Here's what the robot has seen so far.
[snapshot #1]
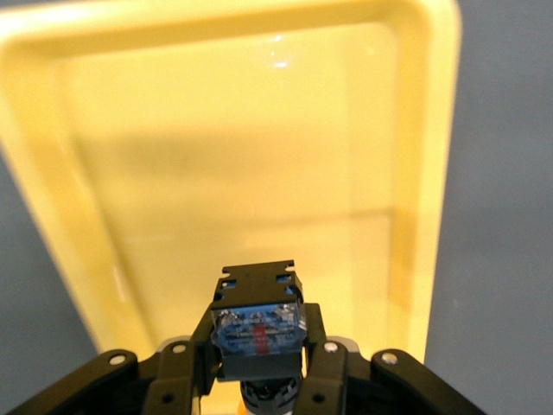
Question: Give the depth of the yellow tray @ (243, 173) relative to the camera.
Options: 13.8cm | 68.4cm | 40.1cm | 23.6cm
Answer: 23.6cm

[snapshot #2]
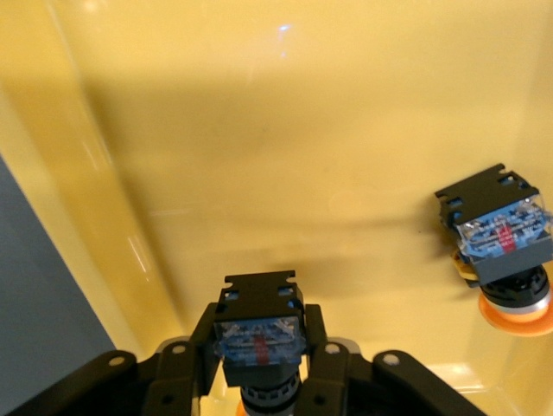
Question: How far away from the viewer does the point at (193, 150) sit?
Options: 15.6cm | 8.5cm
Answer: 15.6cm

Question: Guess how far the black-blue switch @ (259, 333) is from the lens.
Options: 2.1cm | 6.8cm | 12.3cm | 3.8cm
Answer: 12.3cm

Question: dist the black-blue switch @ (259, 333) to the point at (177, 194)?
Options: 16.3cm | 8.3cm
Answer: 8.3cm

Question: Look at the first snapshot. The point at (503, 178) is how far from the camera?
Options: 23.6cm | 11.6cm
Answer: 23.6cm

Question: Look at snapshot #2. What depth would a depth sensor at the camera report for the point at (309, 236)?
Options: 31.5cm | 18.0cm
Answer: 18.0cm

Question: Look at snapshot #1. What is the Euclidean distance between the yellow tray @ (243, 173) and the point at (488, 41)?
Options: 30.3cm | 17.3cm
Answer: 17.3cm

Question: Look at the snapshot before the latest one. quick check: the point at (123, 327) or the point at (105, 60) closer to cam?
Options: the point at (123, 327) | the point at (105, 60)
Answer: the point at (105, 60)

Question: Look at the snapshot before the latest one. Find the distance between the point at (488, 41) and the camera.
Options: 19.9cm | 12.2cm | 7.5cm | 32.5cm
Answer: 19.9cm

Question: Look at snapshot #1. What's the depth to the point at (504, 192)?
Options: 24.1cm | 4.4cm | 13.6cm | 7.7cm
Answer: 24.1cm

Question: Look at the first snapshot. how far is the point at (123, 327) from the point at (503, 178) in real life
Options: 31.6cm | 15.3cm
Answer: 31.6cm

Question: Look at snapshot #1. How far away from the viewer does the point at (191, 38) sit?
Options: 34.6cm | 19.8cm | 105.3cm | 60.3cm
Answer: 19.8cm

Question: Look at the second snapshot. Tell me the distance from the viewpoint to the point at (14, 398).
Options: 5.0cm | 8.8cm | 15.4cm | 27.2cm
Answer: 27.2cm

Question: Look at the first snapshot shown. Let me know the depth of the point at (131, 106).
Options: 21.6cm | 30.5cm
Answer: 21.6cm

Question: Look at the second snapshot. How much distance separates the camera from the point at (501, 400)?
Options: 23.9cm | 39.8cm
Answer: 23.9cm

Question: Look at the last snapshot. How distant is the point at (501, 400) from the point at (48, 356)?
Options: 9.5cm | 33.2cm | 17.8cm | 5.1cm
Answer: 33.2cm

